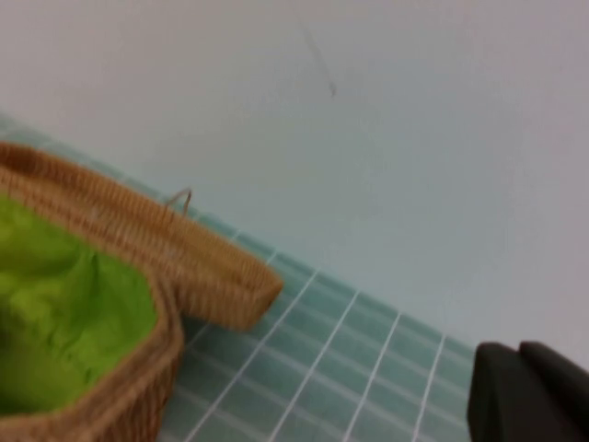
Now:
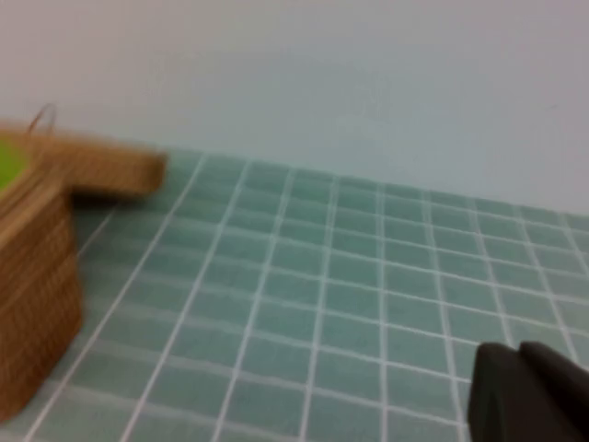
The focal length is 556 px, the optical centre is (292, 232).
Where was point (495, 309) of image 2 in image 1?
out of view
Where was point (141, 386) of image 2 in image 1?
out of view
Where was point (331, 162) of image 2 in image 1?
[442, 320]
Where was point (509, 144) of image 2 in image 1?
out of view
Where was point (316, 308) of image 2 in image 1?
out of view
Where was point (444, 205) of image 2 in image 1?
hidden
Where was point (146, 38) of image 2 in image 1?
[293, 155]
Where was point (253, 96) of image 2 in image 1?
[380, 235]
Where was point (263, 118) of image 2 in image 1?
[384, 258]
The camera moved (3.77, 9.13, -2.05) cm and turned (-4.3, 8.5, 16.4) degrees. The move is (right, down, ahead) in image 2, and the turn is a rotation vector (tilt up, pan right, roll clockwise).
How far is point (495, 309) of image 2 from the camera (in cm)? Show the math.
In image 1: out of view, so can't triangulate
Estimated depth ≈ 49.1 cm
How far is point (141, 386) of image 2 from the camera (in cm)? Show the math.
In image 1: out of view, so can't triangulate
Estimated depth ≈ 35.8 cm
